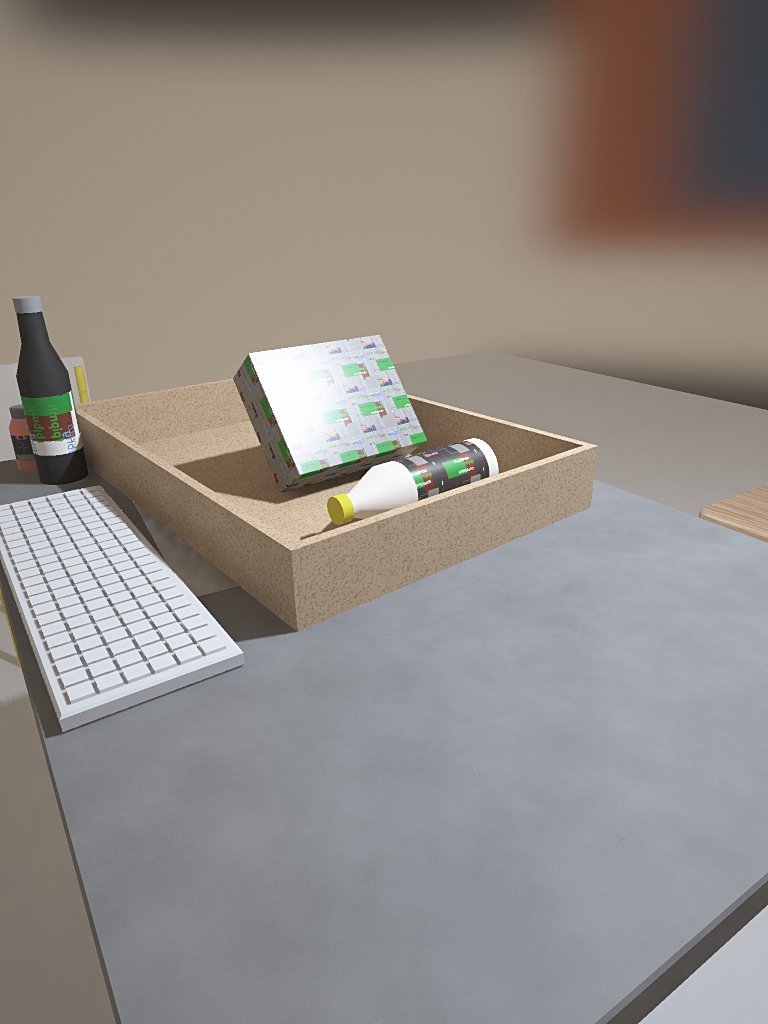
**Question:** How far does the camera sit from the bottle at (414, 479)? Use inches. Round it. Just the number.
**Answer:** 28

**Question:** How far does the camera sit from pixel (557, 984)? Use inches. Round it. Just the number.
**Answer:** 12

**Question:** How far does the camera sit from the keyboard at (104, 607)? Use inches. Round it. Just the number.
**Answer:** 23

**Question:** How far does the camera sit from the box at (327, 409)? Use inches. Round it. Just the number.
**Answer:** 33

